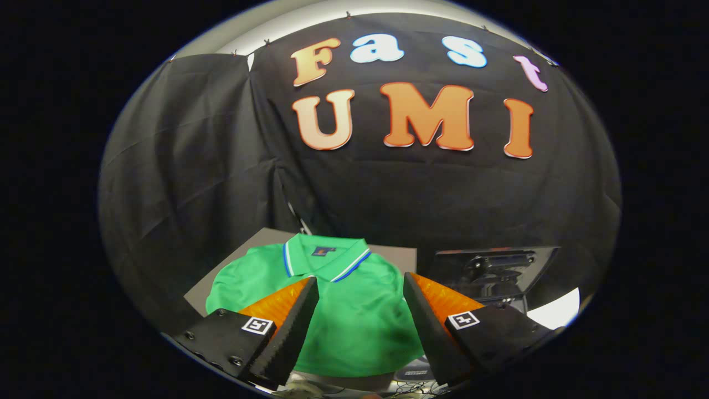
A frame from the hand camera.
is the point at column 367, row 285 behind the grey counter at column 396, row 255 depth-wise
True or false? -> false
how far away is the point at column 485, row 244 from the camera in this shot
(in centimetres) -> 75.9 centimetres
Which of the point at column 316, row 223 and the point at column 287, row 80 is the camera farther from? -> the point at column 316, row 223
